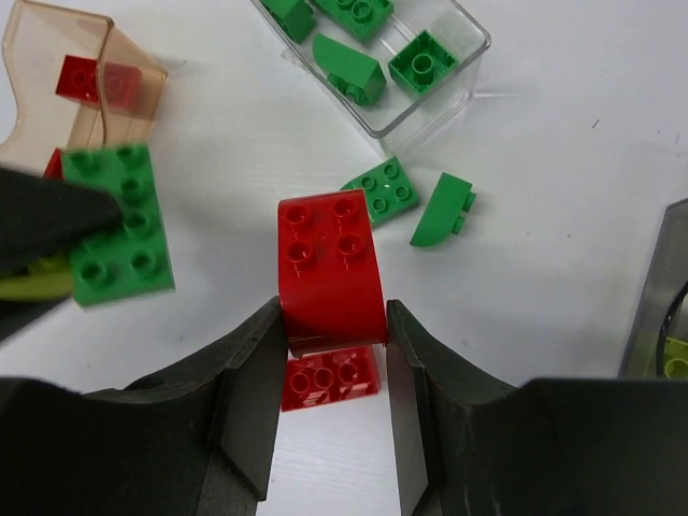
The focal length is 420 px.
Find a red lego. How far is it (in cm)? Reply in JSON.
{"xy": [330, 289], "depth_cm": 13.0}
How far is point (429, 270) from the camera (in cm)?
27.7
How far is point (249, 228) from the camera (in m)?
0.304
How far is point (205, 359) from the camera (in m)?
0.090
